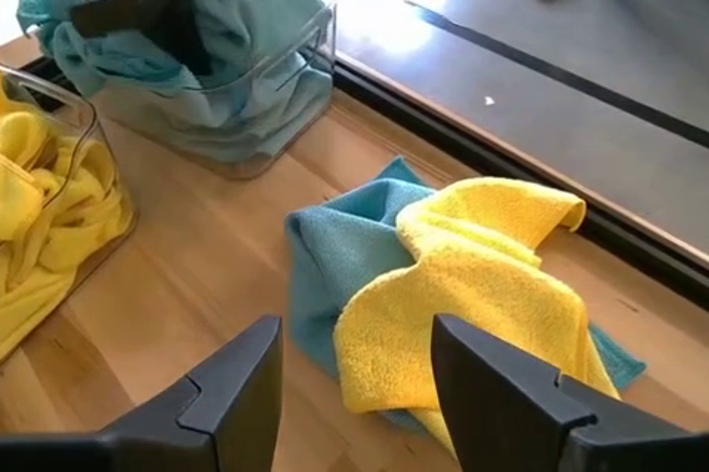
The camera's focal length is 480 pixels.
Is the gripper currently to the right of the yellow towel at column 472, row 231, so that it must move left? nope
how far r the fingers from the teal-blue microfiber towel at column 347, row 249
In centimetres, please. 19.9 cm
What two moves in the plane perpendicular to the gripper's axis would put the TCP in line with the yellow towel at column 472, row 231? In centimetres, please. right: 8.3 cm / down: 3.6 cm
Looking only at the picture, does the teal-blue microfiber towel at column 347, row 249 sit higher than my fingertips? yep
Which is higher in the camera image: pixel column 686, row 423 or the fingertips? the fingertips
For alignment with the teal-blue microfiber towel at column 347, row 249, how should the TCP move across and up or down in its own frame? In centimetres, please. right: 0.7 cm / down: 5.1 cm
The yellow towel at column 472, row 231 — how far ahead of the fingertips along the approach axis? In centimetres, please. 18.3 cm
